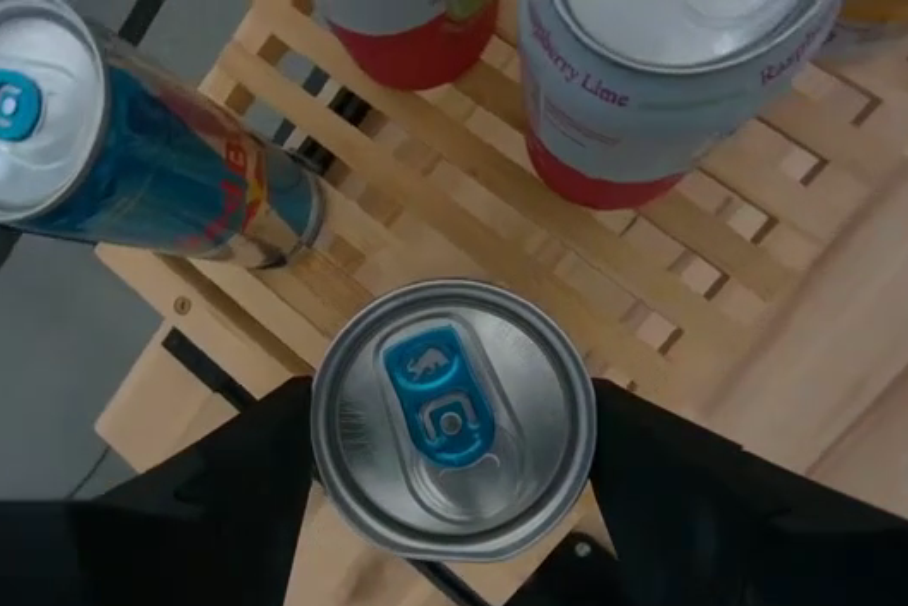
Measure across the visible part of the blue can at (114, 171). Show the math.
Physical span ≈ 4.6 cm
Edge pixels: (103, 241), (133, 53)
Apparent span = √((133 - 103)² + (241 - 53)²) = 190 px
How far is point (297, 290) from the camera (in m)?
0.25
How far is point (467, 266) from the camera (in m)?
0.24
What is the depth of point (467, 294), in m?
0.10
